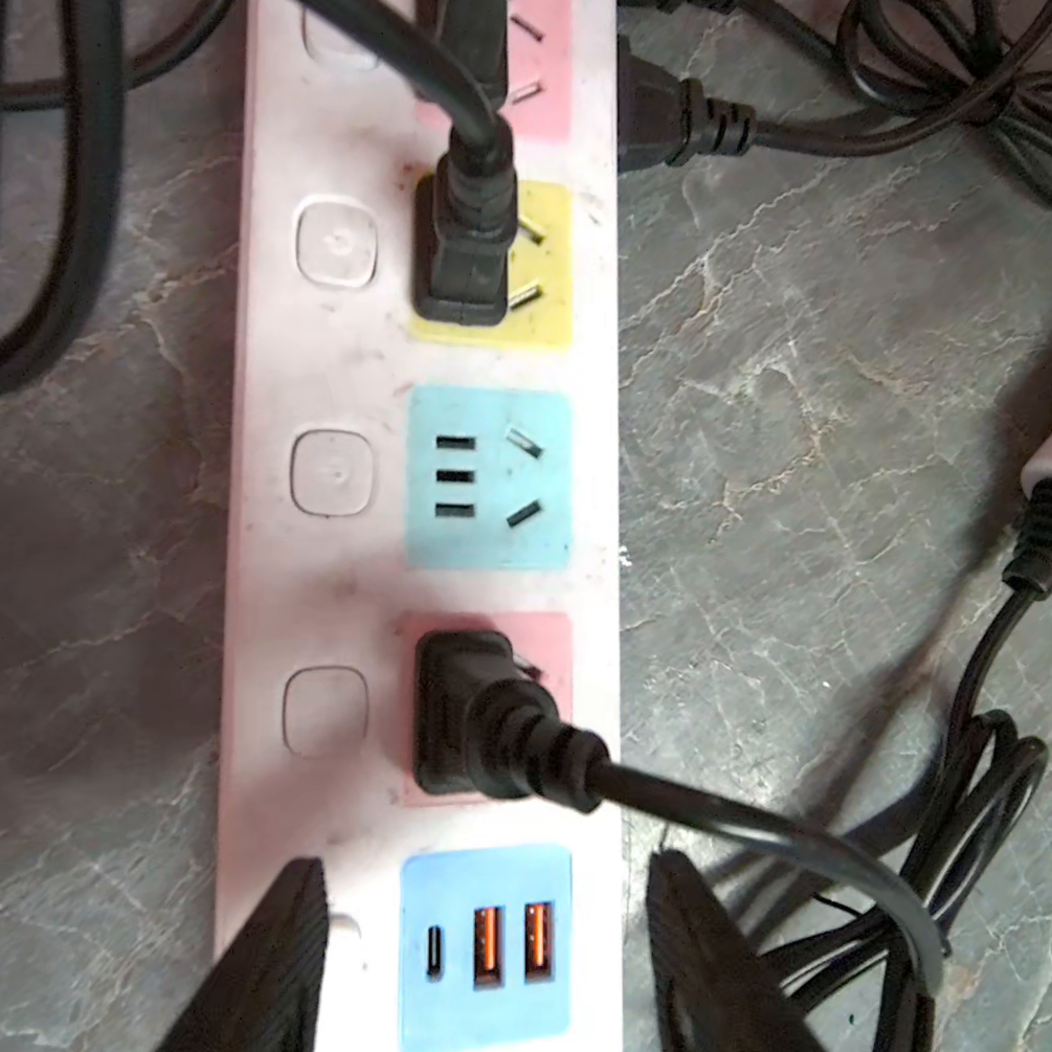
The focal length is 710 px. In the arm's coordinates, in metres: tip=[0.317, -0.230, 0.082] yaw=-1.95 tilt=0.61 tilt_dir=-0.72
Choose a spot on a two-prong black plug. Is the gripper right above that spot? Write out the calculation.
Two-prong black plug: pixel (497, 745)
Where the gripper would land: (440, 800)
Error right in the image ≈ 0.004 m
Error up in the image ≈ 0.015 m
Image right, in the arm's axes = (cos(yaw), sin(yaw)) = (cos(-1.95), sin(-1.95)) = (-0.370, -0.929)
Image up, in the arm's axes = (-sin(yaw), cos(yaw)) = (0.929, -0.370)
Move = error right × image right + error up × image up = 0.004 × (-0.370, -0.929) + 0.015 × (0.929, -0.370) = (0.012, -0.009) m
Target = tip + move = (0.317, -0.230) + (0.012, -0.009) = (0.329, -0.239) m
Length of the move = √(0.012² + (-0.009)²) = 0.015 m
Lined up (within 0.02 m)? 0.015 < 0.02, so yes
